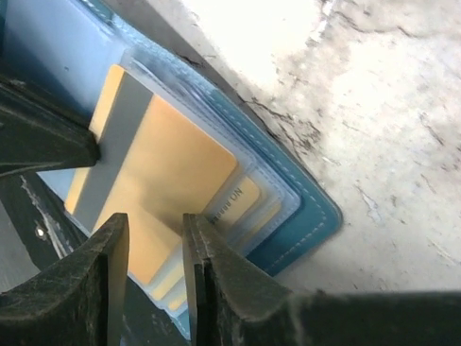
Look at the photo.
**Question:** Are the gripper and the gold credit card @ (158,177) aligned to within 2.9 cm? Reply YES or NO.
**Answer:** YES

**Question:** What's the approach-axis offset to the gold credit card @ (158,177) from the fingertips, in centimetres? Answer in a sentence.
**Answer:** In the gripper's forward direction, the gap from the tips to the gold credit card @ (158,177) measures 1.1 cm.

